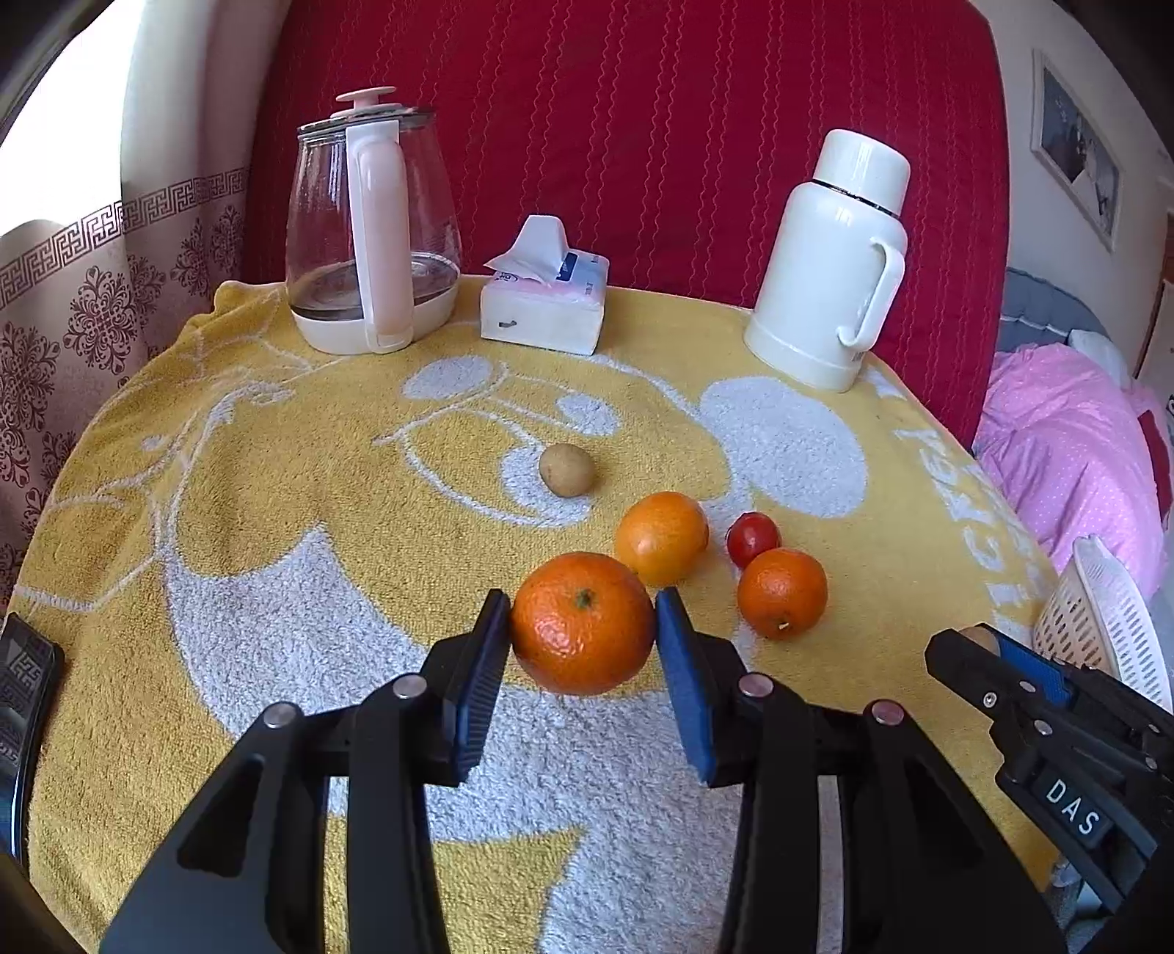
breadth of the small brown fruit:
2.9 cm
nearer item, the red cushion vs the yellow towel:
The yellow towel
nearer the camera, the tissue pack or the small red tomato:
The small red tomato
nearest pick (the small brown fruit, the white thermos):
The small brown fruit
